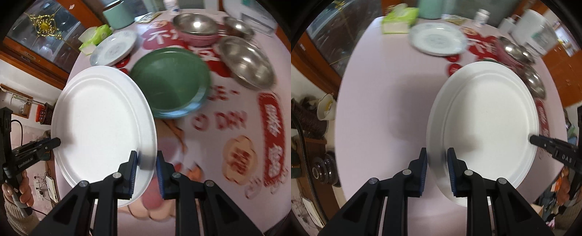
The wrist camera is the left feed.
**How far away does the patterned plate at 113,48 sit from the point where this was shot (cm)?**
30.4cm

**what is distance between the patterned plate at 113,48 and pixel 98,81
(Unit: cm)**
27.2cm

**how much further is pixel 123,42 than pixel 85,143 from the cam
(Unit: cm)**
12.9cm

**Give me the range from the camera to pixel 80,164. (Unit: cm)**
16.7cm

**Q: distance between pixel 85,143 and pixel 67,117 (cm)?**
6.4cm

**Pixel 185,153 is how far from the camera (cm)?**
18.2cm

**Hey, which is nearer the camera, pixel 67,117 or pixel 61,75?**
pixel 67,117

